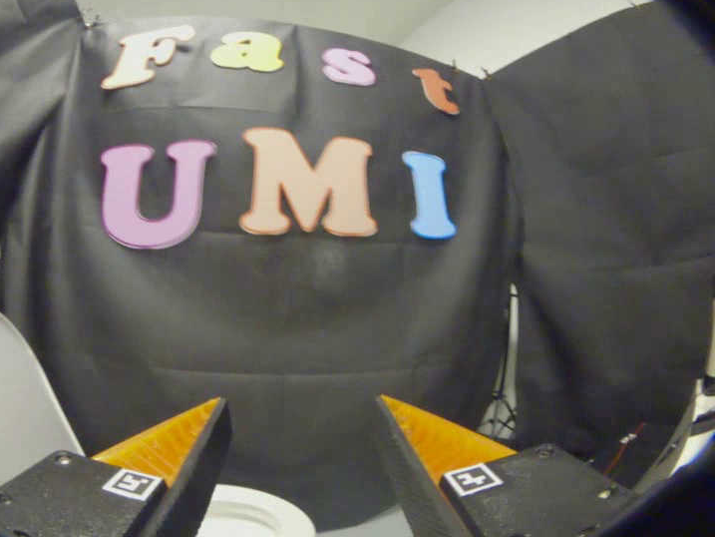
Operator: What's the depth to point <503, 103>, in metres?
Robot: 1.227 metres
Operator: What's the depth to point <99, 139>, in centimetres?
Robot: 59.3 centimetres
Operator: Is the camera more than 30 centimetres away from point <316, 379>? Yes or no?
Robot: yes
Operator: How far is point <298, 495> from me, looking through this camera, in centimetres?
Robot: 60.4 centimetres
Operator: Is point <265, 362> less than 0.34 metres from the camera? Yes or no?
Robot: no
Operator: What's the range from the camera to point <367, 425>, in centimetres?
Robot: 69.6 centimetres
